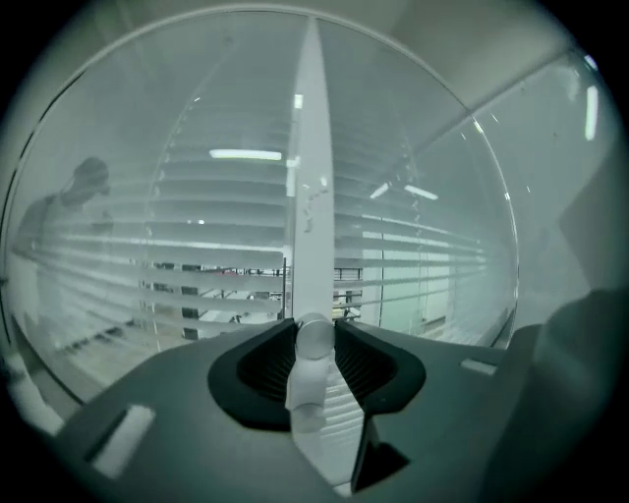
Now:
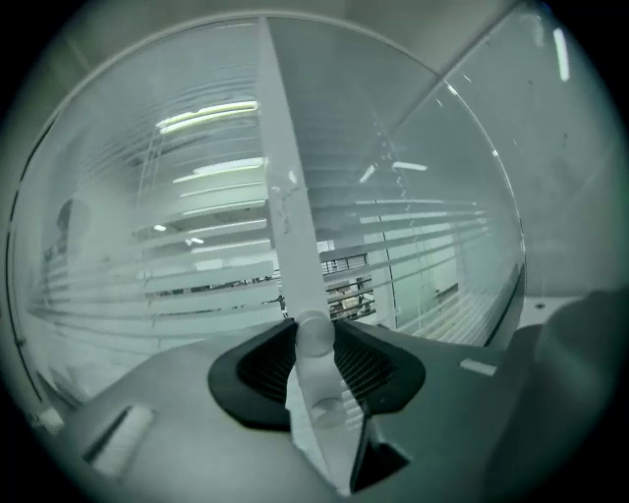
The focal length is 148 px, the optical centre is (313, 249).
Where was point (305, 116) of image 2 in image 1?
[334, 121]
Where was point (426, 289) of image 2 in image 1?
[413, 315]
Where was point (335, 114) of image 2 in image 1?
[363, 126]
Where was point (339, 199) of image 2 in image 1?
[349, 209]
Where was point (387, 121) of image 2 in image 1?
[411, 144]
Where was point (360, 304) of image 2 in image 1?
[344, 316]
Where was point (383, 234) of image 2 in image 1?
[382, 252]
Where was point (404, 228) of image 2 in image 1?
[404, 251]
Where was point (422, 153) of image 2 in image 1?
[437, 183]
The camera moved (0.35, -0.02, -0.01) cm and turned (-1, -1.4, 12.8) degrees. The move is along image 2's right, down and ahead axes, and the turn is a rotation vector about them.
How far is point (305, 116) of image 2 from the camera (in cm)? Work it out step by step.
Match in image 1: (334, 121)
Lens distortion: too large to triangulate
Depth by eye ≈ 16.4 cm
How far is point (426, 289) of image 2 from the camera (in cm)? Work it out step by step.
Match in image 1: (413, 315)
Lens distortion: too large to triangulate
Depth by eye ≈ 17.5 cm
